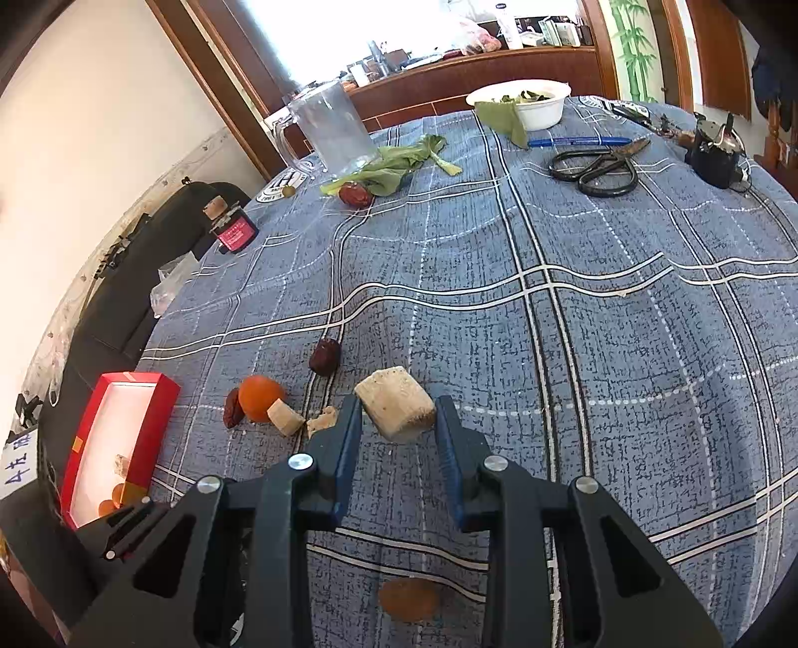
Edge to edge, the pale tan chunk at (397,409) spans 0.9 in.
